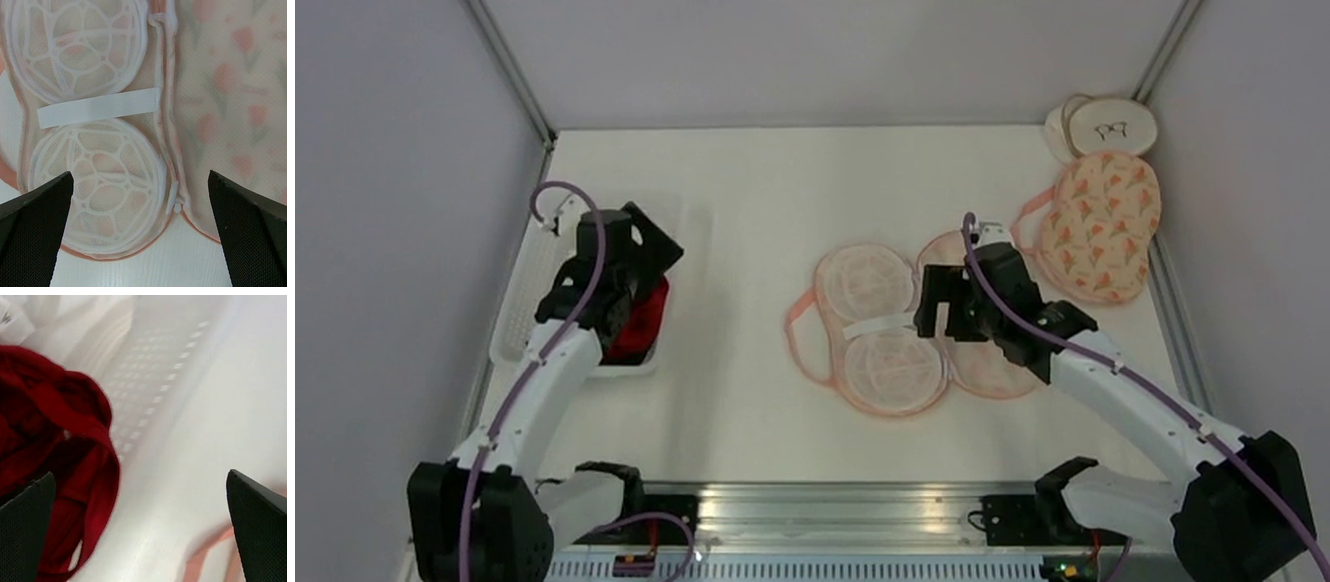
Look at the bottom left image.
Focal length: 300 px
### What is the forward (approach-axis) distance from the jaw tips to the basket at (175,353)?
Still 0.210 m.

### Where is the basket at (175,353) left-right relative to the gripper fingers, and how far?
Best guess: 0.041 m to the right.

